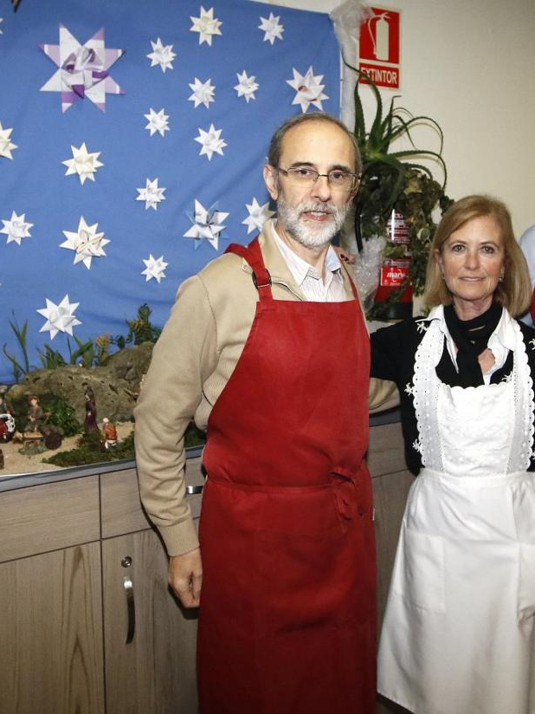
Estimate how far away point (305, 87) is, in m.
2.55
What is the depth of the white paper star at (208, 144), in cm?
237.1
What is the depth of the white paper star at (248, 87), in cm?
242.4
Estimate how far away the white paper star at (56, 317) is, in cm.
215.2
